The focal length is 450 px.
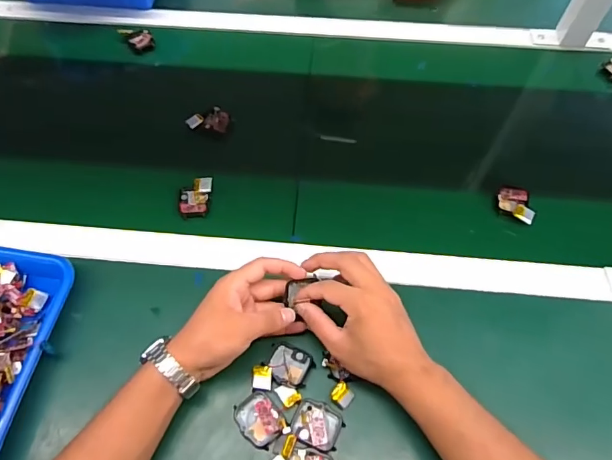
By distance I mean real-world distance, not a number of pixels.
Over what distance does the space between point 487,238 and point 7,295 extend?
0.537m

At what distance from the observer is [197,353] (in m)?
0.389

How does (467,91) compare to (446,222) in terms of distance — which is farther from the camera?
(467,91)

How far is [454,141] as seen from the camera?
123.3 centimetres

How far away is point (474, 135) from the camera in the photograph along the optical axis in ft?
3.917

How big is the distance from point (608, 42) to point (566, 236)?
1.267 ft

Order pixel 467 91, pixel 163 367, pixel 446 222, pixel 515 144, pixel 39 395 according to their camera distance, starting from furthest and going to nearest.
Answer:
pixel 467 91 → pixel 515 144 → pixel 446 222 → pixel 39 395 → pixel 163 367

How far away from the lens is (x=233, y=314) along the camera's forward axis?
39.7 centimetres

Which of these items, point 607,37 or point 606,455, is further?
point 607,37

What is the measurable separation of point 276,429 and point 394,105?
3.407ft

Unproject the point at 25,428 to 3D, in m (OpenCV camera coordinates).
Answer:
(-0.262, 0.186, 0.407)

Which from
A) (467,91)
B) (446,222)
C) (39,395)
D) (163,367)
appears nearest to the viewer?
(163,367)

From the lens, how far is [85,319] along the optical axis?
0.472 meters

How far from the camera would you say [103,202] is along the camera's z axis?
2.289 ft

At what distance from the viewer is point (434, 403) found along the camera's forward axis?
37.9 cm

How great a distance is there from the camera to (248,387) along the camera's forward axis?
0.436 meters

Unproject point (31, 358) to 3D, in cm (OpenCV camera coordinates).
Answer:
(-26.0, 12.2, 41.5)

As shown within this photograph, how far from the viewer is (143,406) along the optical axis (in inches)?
14.61

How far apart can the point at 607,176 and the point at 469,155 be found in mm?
588

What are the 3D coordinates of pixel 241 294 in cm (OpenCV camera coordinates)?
(-6.2, 6.1, 42.5)

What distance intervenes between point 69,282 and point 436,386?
14.69 inches

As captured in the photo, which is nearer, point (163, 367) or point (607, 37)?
point (163, 367)

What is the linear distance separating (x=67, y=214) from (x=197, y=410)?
39.3cm
